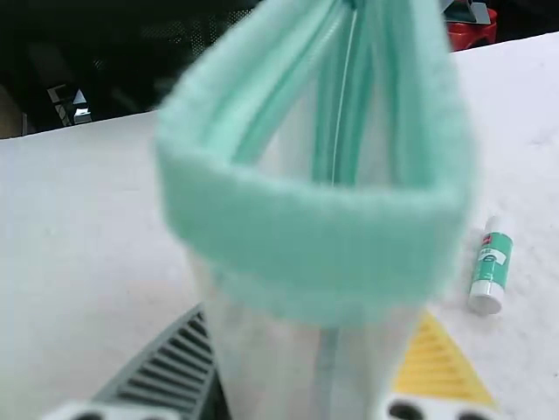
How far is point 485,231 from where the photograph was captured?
0.956 ft

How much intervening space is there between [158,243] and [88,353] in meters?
0.090

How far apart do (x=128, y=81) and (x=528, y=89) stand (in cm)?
52.7

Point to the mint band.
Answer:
[315,255]

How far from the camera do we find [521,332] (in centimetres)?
24.4

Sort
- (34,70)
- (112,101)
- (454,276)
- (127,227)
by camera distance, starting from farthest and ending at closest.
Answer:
(34,70) → (112,101) → (127,227) → (454,276)

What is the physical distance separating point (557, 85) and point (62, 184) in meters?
0.543

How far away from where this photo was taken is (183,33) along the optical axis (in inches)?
21.09

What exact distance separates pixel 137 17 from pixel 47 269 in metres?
0.361

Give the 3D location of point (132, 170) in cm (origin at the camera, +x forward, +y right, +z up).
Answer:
(36.9, -13.8, 3.7)

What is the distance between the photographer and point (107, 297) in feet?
0.890

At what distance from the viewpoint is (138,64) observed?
56.2cm

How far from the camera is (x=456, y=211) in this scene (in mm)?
311

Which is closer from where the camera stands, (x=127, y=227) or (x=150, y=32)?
(x=127, y=227)

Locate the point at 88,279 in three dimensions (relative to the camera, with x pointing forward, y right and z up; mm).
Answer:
(282, -137, -50)

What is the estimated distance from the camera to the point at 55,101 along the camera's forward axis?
1400 millimetres

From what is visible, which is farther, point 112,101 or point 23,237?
point 112,101

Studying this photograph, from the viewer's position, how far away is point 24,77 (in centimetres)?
119.8
